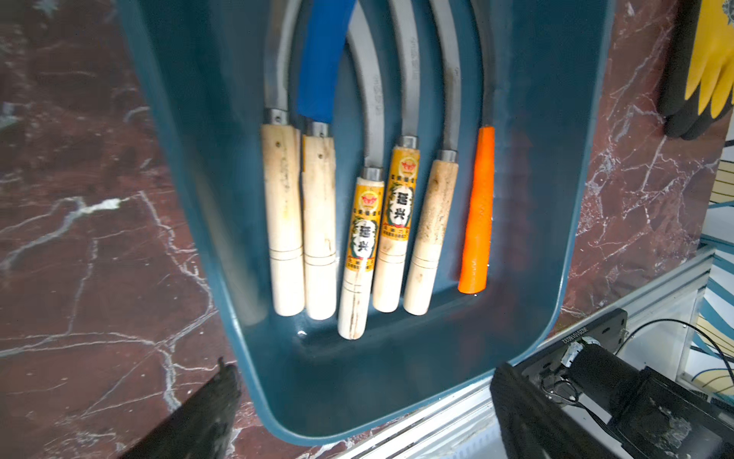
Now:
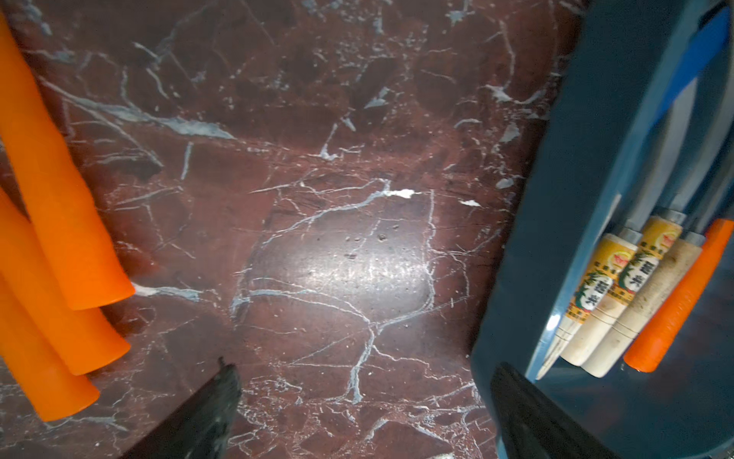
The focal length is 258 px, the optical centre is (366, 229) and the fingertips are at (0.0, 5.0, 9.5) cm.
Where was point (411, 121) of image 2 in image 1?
[65, 129]
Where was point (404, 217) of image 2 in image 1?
[124, 228]
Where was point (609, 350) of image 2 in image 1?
[417, 286]
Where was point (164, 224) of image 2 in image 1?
out of view
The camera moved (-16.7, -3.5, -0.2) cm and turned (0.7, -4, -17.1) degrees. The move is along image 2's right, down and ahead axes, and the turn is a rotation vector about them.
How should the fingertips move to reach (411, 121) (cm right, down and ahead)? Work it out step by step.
In image 1: (65, 129)
Lens distortion: small
Without the rotation = (65, 129) rotated by (-0.7, 4, 17.1) degrees = (144, 64)
Shift in x = 144 - 411 = -267 px
Pixels from centre = 144 - 366 = -222 px
Depth = (focal length * move right - pixels from centre * move ahead) / shift = (258 * (-16.7) - (-222) * (-0.2)) / (-267) = (-4308.6 - 44.4) / (-267) = -4353 / (-267) = 16.3 cm
Right of the camera ≈ 2.8 cm
Down from the camera ≈ -6.4 cm
From the fingertips = (right, down, depth) - fingertips = (2.8, -6.4, 16.3) - (0.0, 5.0, 9.5) = (2.8, -11.4, 6.8) cm
Between the fingers? no
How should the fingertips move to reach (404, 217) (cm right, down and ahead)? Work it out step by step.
In image 1: (124, 228)
Lens distortion: small
Without the rotation = (124, 228) rotated by (-0.7, 4, 17.1) degrees = (166, 167)
Shift in x = 166 - 404 = -238 px
Pixels from centre = 166 - 366 = -200 px
Depth = (focal length * move right - pixels from centre * move ahead) / shift = (258 * (-16.7) - (-200) * (-0.2)) / (-238) = (-4308.6 - 40) / (-238) = -4348.6 / (-238) = 18.3 cm
Right of the camera = (x - centre x) * depth / focal length = (404 - 366) * 18.3 / 258 = 2.7 cm
Down from the camera = (y - centre y) * depth / focal length = (217 - 229) * 18.3 / 258 = -0.9 cm
From the fingertips = (right, down, depth) - fingertips = (2.7, -0.9, 18.3) - (0.0, 5.0, 9.5) = (2.7, -5.9, 8.8) cm
Between the fingers? no
